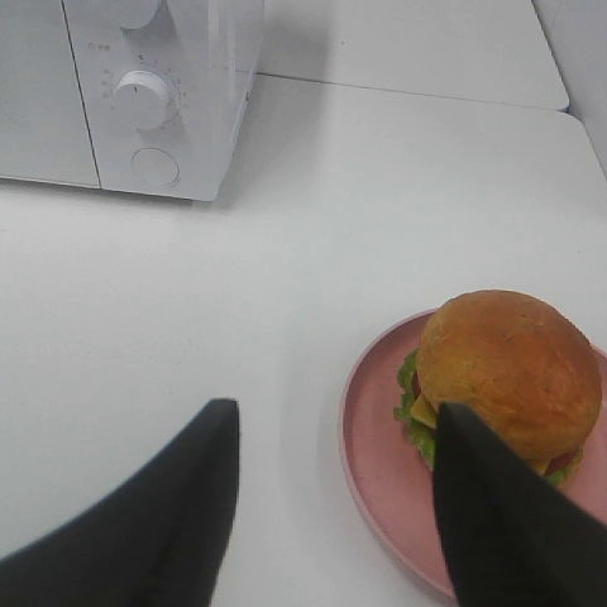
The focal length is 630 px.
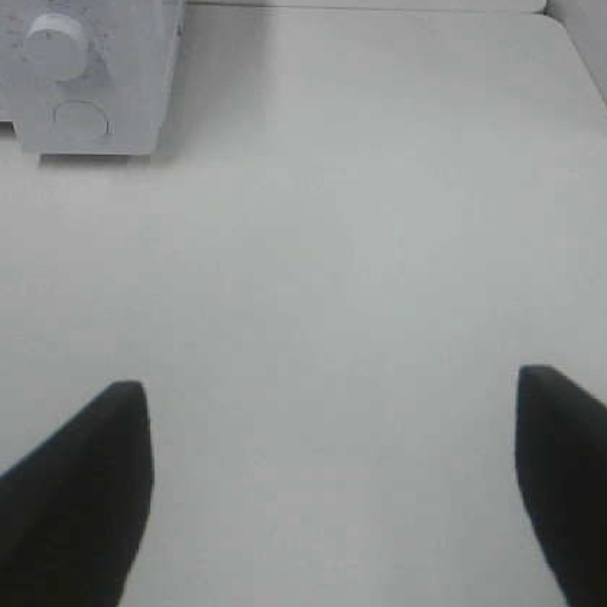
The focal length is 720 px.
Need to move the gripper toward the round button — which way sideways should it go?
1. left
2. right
1

